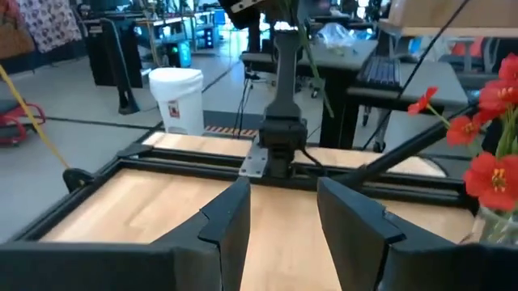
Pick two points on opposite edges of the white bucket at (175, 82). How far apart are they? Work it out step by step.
Physical size: about 37.5 cm
Edges: (157, 102), (201, 101)
Size in pixels = sqrt((201 - 157)^2 + (102 - 101)^2) = 44 px
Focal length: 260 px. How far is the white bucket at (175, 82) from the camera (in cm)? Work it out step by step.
Distance = focal length * physical size / size in pixels = 260 * 37.5 / 44 = 221.6 cm
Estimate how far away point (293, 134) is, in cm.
47.7
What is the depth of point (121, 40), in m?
3.14
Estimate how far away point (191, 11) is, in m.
4.30
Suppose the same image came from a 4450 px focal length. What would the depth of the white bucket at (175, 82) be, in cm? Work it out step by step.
Distance = focal length * physical size / size in pixels = 4450 * 37.5 / 44 = 3792.6 cm
